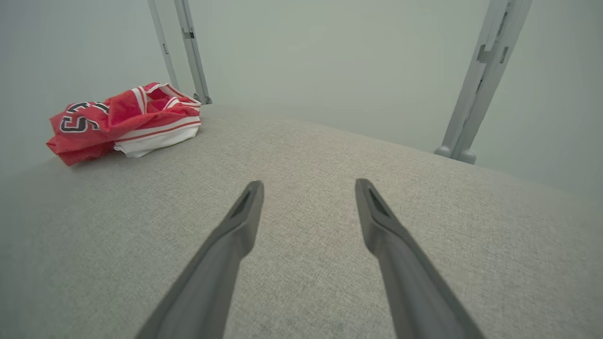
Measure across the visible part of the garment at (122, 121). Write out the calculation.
Physical size ≈ 9.1 cm
Endpoints: (116, 96), (132, 157)
Size in pixels = √((132 − 116)² + (157 − 96)²) = 63 px
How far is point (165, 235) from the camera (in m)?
0.233
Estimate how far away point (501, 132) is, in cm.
56.8
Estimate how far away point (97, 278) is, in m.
0.202
